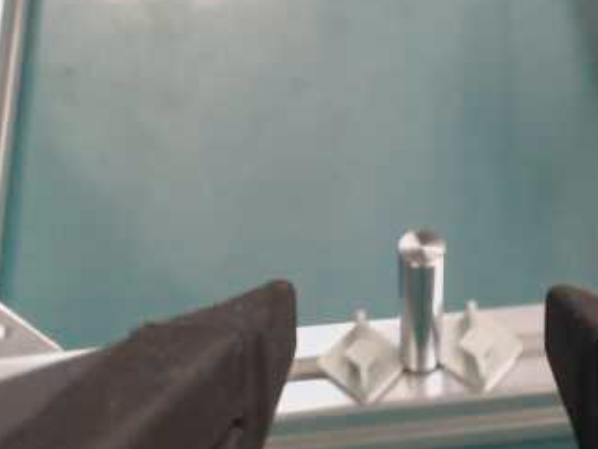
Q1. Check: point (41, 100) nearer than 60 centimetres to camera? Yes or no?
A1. Yes.

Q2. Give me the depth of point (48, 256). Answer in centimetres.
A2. It's 41.1 centimetres away.

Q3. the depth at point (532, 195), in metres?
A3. It's about 0.415 metres away.

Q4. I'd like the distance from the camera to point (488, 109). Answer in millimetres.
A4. Close to 443 millimetres.

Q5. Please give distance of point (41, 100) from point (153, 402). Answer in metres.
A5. Roughly 0.376 metres.

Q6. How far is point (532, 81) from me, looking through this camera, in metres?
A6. I'd estimate 0.451 metres.

